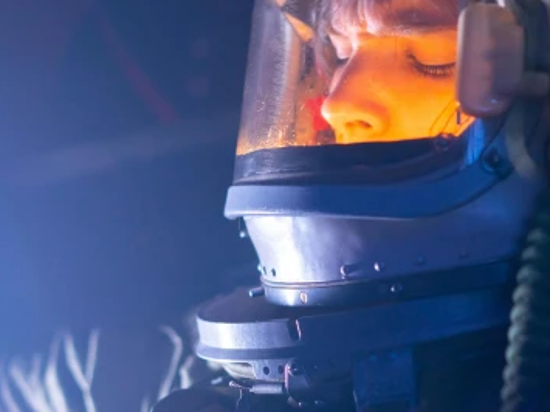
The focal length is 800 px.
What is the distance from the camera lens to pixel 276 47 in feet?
3.41

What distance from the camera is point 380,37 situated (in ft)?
3.12

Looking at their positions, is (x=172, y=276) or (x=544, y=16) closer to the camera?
(x=544, y=16)

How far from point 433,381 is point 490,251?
148 millimetres

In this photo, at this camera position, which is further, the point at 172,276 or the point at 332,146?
the point at 172,276

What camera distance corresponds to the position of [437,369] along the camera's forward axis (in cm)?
84

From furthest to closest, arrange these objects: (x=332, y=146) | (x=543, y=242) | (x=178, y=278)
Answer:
(x=178, y=278) > (x=332, y=146) > (x=543, y=242)

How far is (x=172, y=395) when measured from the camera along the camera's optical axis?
4.02ft

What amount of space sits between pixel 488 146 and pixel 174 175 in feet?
3.48

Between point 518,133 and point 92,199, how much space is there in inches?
48.9

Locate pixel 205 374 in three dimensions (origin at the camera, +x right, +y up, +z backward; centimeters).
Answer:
(-12, -29, -141)

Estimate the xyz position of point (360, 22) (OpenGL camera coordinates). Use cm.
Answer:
(11, 23, -97)

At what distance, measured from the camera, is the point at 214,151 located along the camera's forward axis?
1758 millimetres

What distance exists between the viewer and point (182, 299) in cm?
166

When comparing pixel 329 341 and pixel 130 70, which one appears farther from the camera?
pixel 130 70

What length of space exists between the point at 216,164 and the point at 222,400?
68 cm

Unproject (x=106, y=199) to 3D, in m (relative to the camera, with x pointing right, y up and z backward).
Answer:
(-0.38, 0.02, -1.84)

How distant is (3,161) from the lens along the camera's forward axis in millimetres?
1943

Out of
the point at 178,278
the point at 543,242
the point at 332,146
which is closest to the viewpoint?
the point at 543,242

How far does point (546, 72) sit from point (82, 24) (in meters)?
1.29

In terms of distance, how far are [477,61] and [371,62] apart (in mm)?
247

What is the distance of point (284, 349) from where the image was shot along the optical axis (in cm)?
88

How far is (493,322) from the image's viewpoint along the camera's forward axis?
2.73 ft
